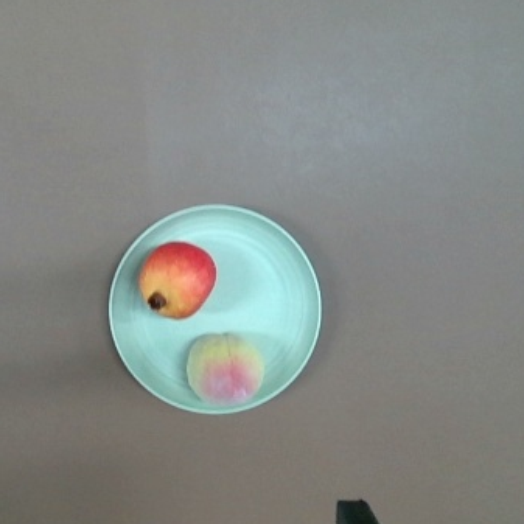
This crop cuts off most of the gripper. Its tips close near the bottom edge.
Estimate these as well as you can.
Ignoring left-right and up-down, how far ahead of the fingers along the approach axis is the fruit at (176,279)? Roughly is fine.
41 cm.
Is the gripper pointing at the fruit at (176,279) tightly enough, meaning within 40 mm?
Yes.
